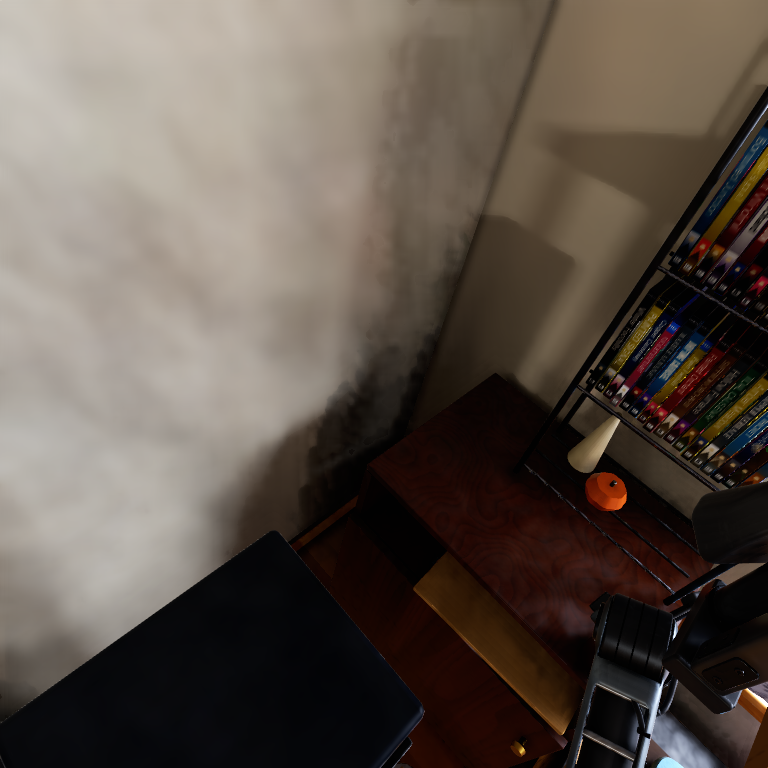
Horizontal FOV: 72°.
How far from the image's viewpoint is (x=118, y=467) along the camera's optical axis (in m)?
0.787

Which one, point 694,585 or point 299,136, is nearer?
point 299,136

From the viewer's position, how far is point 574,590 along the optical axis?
88.8 cm

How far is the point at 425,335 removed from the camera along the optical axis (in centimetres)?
128.0

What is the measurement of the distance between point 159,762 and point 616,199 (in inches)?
36.91

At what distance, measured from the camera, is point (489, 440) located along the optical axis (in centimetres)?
107.2

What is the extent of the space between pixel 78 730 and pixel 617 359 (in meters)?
0.746

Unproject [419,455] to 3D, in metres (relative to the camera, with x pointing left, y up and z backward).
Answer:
(-0.069, -0.139, -1.016)

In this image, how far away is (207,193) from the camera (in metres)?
0.594

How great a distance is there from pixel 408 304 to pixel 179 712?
90.3 centimetres

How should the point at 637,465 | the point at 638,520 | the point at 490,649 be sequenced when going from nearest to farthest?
the point at 490,649, the point at 638,520, the point at 637,465

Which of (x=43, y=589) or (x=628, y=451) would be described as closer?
(x=43, y=589)

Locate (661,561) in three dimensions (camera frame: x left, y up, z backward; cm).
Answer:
(-50.6, -32.4, -95.5)

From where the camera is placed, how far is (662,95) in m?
0.766

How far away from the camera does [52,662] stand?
40.01 inches

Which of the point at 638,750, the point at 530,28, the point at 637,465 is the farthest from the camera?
the point at 637,465

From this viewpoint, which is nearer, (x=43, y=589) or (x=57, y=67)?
(x=57, y=67)

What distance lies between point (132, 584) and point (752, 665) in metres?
1.039

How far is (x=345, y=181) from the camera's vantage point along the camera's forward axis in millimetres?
740

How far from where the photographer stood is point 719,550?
403 mm

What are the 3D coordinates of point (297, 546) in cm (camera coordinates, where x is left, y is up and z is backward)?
(26.0, -48.8, -157.2)

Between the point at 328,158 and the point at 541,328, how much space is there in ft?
1.986

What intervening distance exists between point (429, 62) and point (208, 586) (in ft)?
2.286
